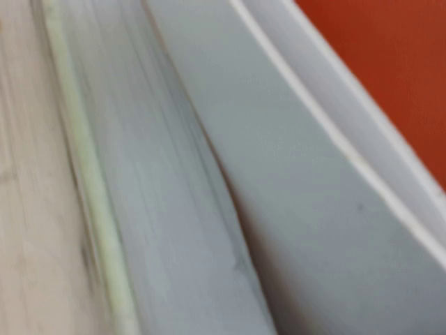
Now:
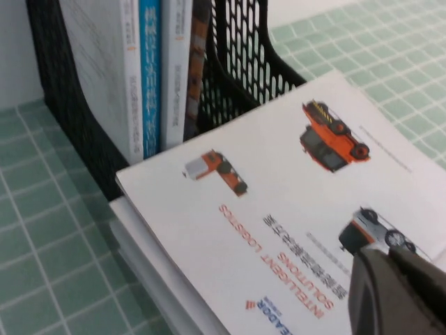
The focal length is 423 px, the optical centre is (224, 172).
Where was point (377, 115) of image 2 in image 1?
out of view
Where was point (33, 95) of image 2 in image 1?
out of view
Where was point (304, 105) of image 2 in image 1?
out of view
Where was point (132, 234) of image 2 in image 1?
out of view
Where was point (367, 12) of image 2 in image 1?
out of view
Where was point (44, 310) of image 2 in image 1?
out of view
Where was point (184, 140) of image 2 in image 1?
out of view
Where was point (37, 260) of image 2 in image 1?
out of view
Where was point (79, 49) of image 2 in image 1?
out of view
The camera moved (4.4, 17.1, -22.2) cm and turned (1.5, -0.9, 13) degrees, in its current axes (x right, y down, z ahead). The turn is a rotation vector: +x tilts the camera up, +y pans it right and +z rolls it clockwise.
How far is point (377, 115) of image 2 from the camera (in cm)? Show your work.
In image 1: out of view, so can't triangulate
Depth ≈ 46.5 cm
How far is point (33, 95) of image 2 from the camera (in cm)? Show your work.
In image 1: out of view, so can't triangulate
Depth ≈ 56.0 cm
